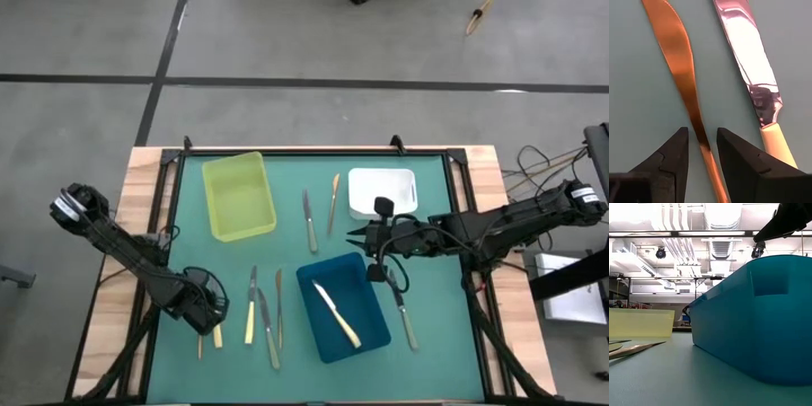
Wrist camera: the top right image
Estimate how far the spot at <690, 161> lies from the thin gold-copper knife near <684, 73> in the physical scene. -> Roughly 5.7 centimeters
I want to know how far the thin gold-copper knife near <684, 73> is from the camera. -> Roughly 9.9 centimeters
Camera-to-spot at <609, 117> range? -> Roughly 10.1 centimeters
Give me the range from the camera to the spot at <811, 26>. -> Roughly 10.0 centimeters
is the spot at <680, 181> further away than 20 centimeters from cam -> No
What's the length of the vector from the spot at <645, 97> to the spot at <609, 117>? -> Roughly 2.6 centimeters
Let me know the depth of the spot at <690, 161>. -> Roughly 11.7 centimeters
